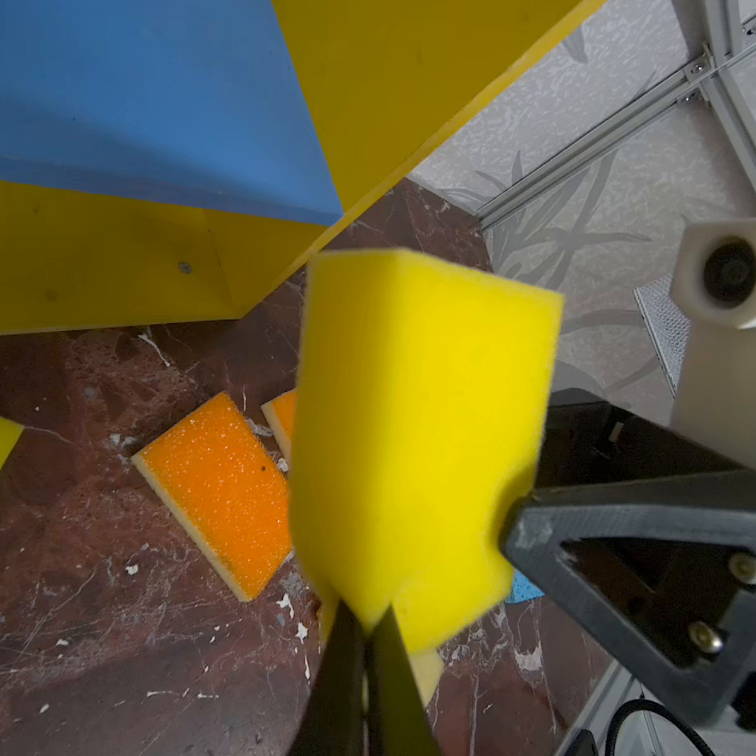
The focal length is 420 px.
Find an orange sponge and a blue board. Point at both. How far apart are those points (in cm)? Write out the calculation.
Orange sponge: at (206, 465), depth ≈ 27.4 cm
Blue board: at (126, 98), depth ≈ 17.0 cm
Offset in the image plane ≈ 15.8 cm
Depth offset = 27.4 − 17.0 = 10.4 cm
Straight-line distance = √(offset in the image plane² + depth offset²) = √(15.8² + 10.4²) = 18.9 cm
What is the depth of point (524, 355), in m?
0.10
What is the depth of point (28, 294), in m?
0.24
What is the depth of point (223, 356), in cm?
33.1
